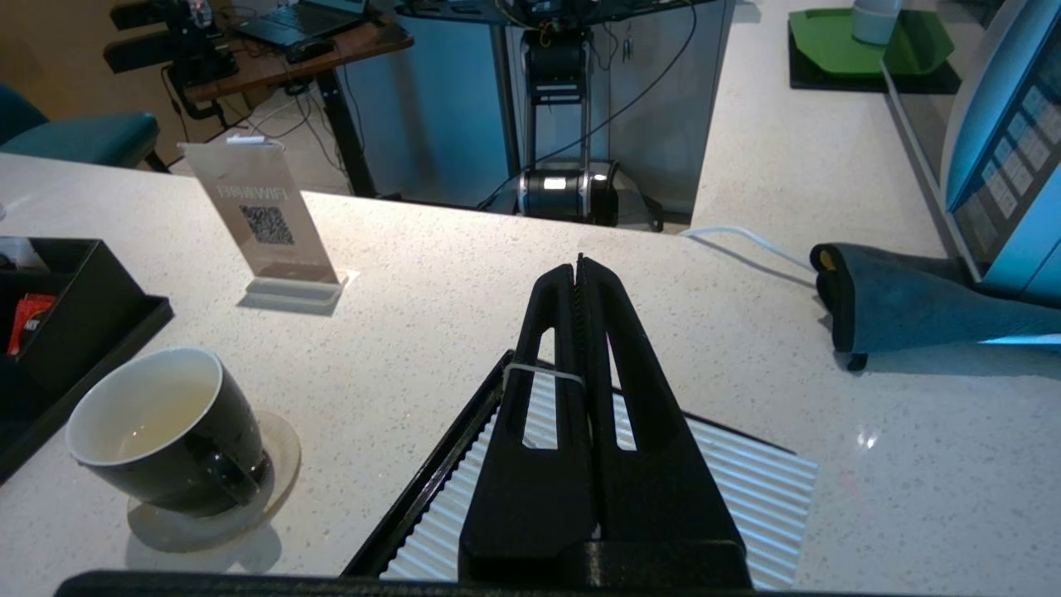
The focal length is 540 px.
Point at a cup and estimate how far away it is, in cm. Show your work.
Pixel: (175, 400)
Edges: (137, 358), (188, 515)
Span in pixels = sqrt((188 - 137)^2 + (515 - 358)^2) = 165 px
True span: about 10.9 cm
Distance from the camera = focal length * true span / span in pixels = 540 * 10.9 / 165 = 35.7 cm
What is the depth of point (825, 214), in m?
0.558
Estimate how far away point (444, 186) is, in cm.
191.8
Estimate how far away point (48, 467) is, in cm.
41.3
